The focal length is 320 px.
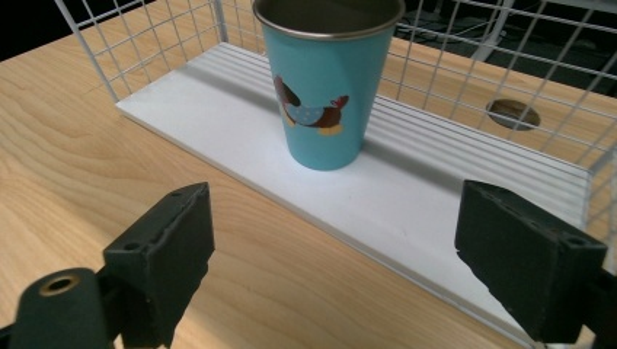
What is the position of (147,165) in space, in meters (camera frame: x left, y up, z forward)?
(0.142, 0.008, 0.279)

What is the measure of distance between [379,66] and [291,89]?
0.057 m

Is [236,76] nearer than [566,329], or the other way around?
[566,329]

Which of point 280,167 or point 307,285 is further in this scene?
point 280,167

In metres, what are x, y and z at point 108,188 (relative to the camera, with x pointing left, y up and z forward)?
(0.166, -0.012, 0.262)

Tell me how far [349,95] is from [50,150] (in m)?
0.283

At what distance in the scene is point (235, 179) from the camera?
26.7 cm

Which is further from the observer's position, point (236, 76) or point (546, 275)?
point (236, 76)

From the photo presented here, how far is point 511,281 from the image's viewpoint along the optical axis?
0.248ft

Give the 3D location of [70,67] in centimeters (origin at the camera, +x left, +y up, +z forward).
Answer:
(29.3, 13.2, 38.8)

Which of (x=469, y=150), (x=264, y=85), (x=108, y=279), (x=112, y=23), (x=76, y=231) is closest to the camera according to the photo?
(x=108, y=279)

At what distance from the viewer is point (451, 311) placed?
193 mm

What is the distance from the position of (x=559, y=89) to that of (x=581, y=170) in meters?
0.126

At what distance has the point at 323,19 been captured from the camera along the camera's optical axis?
198 millimetres

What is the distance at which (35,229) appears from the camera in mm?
236

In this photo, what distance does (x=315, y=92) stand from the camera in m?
0.198

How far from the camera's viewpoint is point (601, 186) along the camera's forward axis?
0.758 feet

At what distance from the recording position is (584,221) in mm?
230

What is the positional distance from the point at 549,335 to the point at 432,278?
0.448 feet

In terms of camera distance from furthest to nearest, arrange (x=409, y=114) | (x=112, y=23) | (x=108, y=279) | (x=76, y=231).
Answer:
1. (x=112, y=23)
2. (x=409, y=114)
3. (x=76, y=231)
4. (x=108, y=279)

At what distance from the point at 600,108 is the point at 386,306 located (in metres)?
0.312

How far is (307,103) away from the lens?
206 mm

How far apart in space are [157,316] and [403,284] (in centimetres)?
17.4
